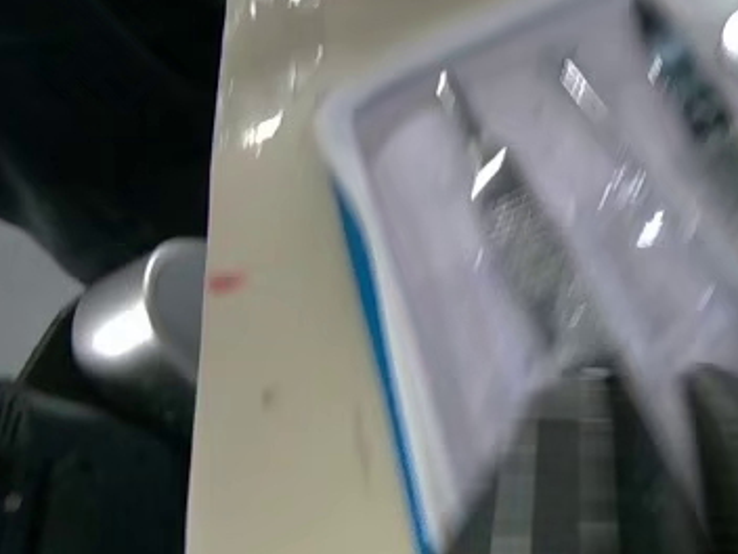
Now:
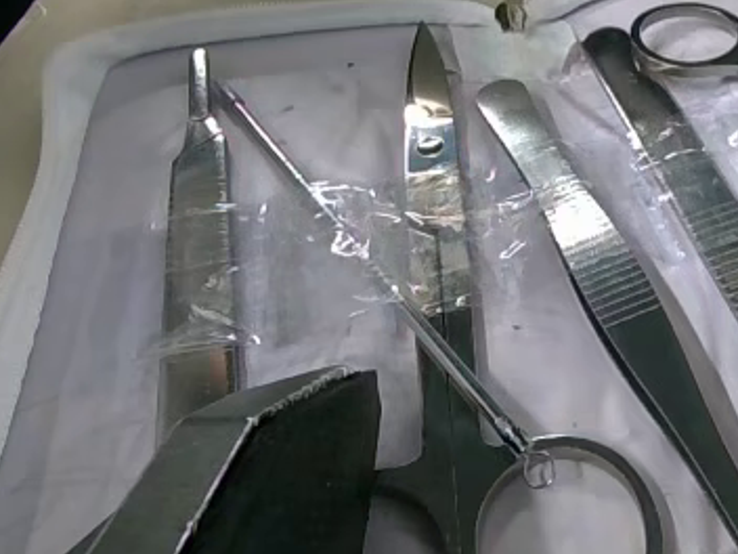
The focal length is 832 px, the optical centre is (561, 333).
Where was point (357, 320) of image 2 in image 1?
[714, 297]
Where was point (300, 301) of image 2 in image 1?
[654, 291]
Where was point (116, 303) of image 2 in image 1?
[487, 329]
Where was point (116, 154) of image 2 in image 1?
[404, 188]
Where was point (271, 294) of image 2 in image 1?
[624, 291]
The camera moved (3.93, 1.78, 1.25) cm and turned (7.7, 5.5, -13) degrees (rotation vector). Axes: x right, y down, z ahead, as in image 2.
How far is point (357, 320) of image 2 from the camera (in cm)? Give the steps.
In image 1: (714, 297)
Lens distortion: small
With the camera's turn undone = (714, 297) rotated by (-7.7, -5.5, 13) degrees = (625, 434)
Parallax in x = 625 - 357 = 268 px
Pixels from centre = 625 - 561 = 64 px
Depth = (focal length * move right - pixels from centre * move ahead) / parallax = (832 * 3.93 - 64 * 1.25) / 268 = (3269.76 - 80) / 268 = 3189.76 / 268 = 11.9 cm
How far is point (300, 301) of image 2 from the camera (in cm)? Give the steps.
In image 1: (654, 291)
Lens distortion: small
With the camera's turn undone = (654, 291) rotated by (-7.7, -5.5, 13) degrees = (569, 415)
Parallax in x = 569 - 300 = 269 px
Pixels from centre = 569 - 561 = 8 px
Depth = (focal length * move right - pixels from centre * move ahead) / parallax = (832 * 3.93 - 8 * 1.25) / 269 = (3269.76 - 10) / 269 = 3259.76 / 269 = 12.1 cm
